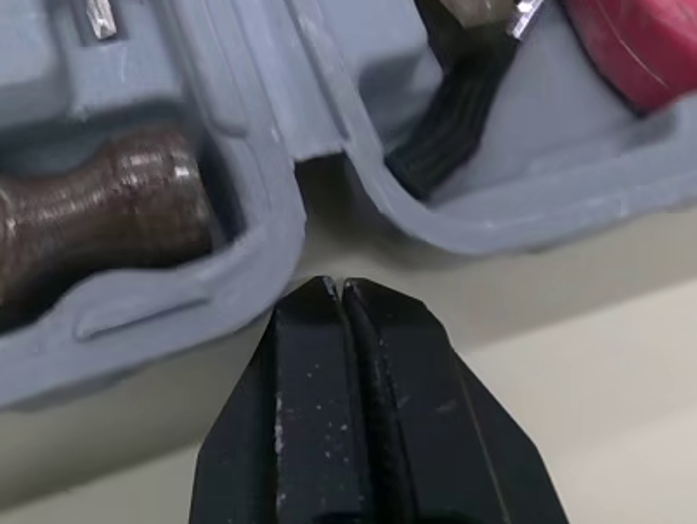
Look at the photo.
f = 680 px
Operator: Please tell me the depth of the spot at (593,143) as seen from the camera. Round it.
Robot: 12 centimeters
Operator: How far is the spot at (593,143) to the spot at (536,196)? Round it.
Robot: 3 centimeters
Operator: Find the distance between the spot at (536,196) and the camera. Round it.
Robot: 9 centimeters
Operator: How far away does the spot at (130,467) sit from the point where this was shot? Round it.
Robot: 9 centimeters
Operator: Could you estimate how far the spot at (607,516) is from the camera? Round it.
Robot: 10 centimeters
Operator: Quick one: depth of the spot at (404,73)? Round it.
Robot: 10 centimeters
